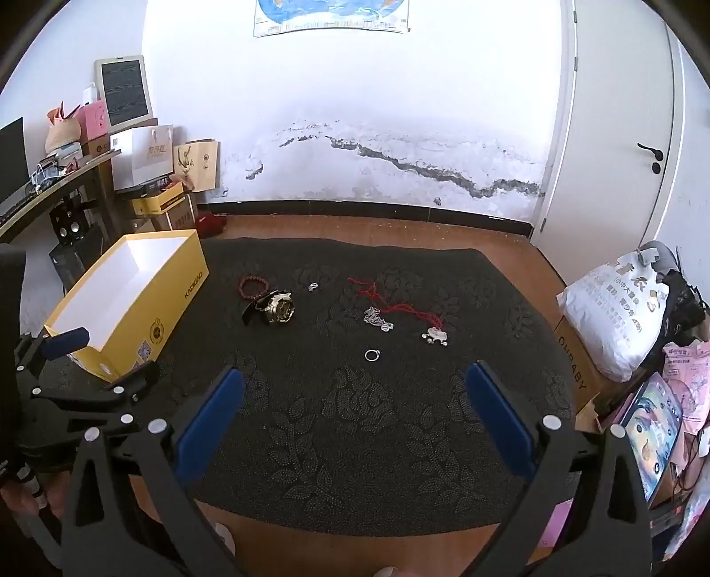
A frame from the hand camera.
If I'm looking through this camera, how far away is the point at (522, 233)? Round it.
That's 1.71 meters.
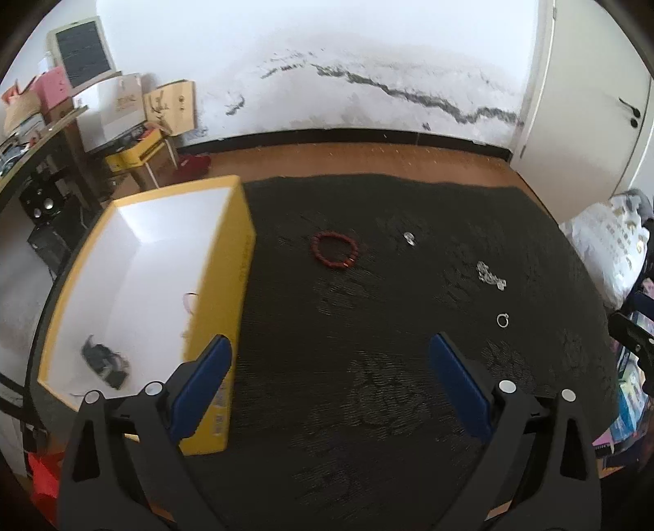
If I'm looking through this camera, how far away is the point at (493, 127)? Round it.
That's 1.30 meters.
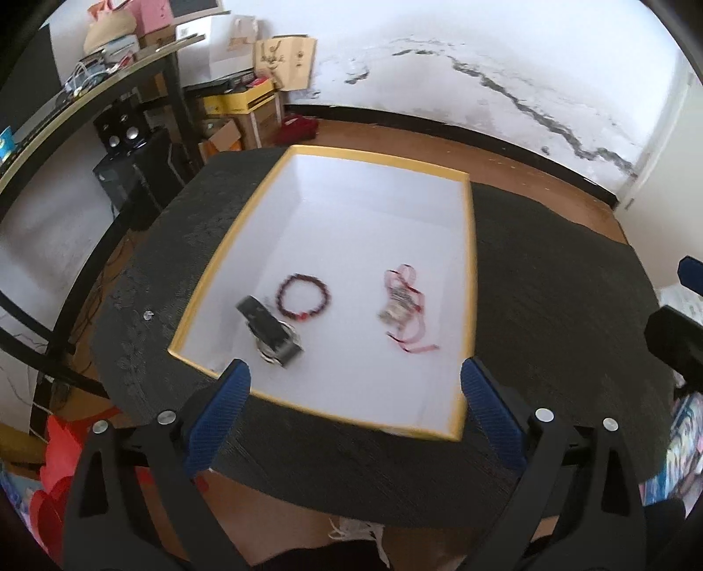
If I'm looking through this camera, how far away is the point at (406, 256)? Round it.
That's 0.36 meters.
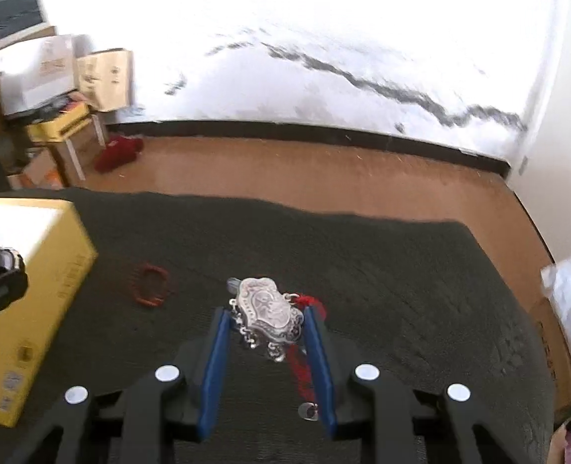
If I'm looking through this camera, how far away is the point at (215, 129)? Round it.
That's 1.60 meters.
